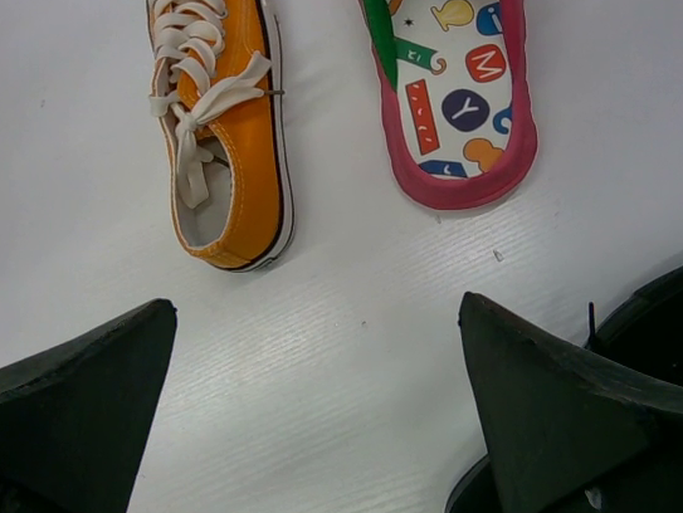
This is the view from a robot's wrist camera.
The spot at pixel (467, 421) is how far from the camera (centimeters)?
29.1 cm
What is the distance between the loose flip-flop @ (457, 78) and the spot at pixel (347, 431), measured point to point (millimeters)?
218 mm
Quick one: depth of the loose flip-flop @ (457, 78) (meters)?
0.280 m
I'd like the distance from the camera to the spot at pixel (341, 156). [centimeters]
32.8 cm
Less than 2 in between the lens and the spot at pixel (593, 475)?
no
